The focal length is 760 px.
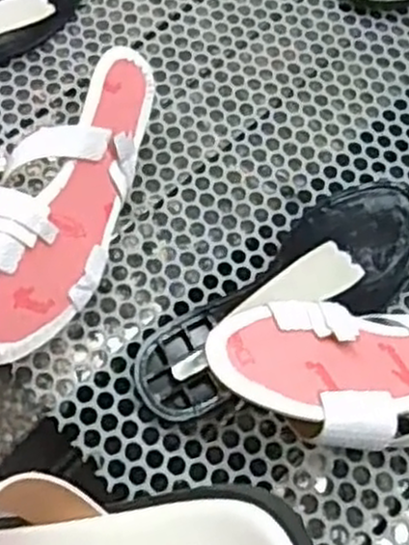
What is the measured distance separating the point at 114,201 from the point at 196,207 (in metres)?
0.075

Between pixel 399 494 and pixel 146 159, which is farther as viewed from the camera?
pixel 146 159

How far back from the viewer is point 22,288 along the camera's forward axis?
50.7 centimetres

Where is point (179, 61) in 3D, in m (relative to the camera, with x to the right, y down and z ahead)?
(-0.021, -0.185, 0.649)

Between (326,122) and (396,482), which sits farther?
(326,122)

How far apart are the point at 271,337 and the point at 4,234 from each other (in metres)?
0.181

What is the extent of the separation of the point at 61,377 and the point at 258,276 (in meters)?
0.161

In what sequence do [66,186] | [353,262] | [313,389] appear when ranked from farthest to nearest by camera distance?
[353,262] → [66,186] → [313,389]

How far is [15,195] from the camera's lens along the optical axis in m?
0.498

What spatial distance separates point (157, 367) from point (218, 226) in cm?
12.2

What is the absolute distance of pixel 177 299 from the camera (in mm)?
569

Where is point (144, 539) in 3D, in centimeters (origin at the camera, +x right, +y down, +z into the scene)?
(-2.5, 10.5, 32.3)

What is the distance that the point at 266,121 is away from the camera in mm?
631

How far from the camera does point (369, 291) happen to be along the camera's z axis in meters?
0.580

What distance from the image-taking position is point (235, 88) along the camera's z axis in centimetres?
64.0

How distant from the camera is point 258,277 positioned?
579 millimetres

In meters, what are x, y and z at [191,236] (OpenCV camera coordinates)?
(-0.010, -0.028, 0.590)

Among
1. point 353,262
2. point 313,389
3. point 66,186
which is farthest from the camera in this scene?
point 353,262

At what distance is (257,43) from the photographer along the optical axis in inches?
26.00

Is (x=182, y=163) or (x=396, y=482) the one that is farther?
(x=182, y=163)

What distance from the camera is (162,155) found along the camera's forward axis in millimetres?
612

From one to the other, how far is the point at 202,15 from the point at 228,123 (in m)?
0.117

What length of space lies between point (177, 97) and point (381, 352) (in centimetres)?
27.3
